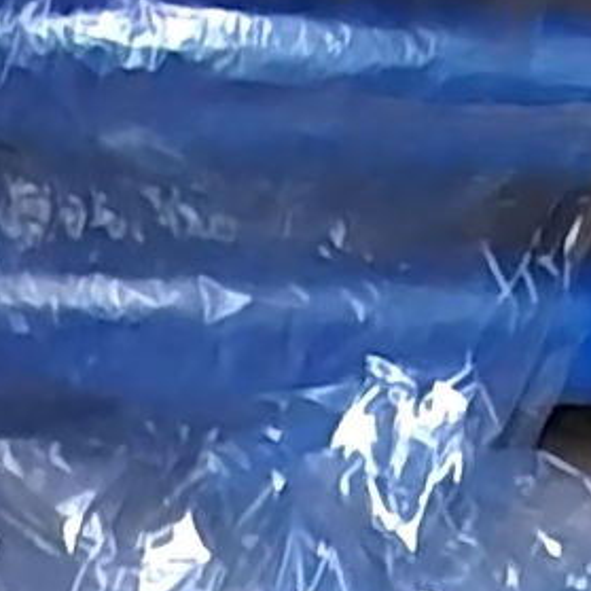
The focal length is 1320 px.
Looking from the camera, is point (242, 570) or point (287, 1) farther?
point (242, 570)

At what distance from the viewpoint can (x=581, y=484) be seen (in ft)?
6.320

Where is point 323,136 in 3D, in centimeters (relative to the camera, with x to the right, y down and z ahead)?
(3.6, -20.5, 170.3)

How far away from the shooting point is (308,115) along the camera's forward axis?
1.675 m

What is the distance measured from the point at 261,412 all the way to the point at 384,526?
22.8cm

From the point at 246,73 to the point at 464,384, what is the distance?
0.534 meters

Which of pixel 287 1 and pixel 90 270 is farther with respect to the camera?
pixel 90 270

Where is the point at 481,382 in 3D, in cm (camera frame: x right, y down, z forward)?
(25.6, 11.8, 186.5)

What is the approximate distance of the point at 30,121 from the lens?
1646 mm

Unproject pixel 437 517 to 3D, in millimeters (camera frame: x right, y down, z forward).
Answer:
(184, 289, 1776)

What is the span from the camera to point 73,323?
1784 millimetres

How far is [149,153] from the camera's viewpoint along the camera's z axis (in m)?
1.670

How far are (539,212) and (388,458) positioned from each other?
1.273 feet

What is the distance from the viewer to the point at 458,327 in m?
1.845

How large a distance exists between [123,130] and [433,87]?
1.280 ft

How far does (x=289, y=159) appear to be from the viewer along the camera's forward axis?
5.636 feet

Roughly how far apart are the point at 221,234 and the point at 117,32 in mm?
343

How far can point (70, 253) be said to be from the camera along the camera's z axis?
1.769 m

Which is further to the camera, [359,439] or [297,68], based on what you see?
[359,439]

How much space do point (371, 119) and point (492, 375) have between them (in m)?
0.427

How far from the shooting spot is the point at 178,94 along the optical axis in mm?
1620
